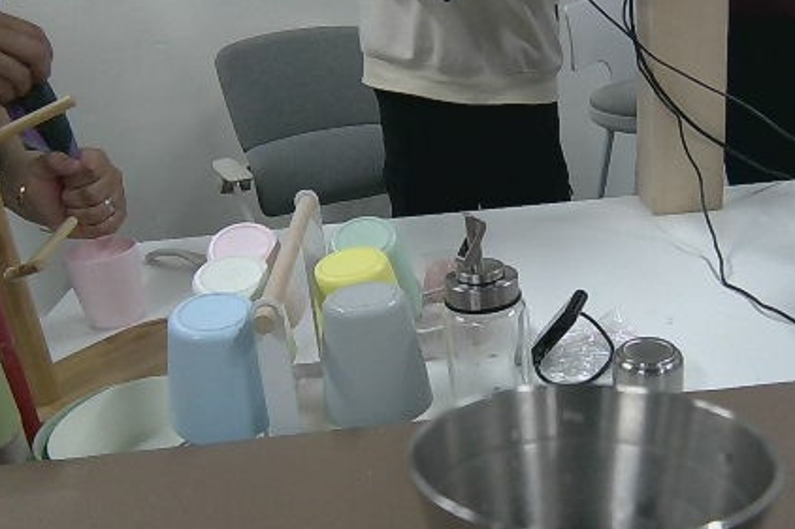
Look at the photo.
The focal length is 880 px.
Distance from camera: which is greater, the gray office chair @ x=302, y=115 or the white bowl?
gray office chair

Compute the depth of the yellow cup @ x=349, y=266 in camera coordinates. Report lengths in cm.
62.7

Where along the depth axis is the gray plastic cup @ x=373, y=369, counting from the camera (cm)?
56.7

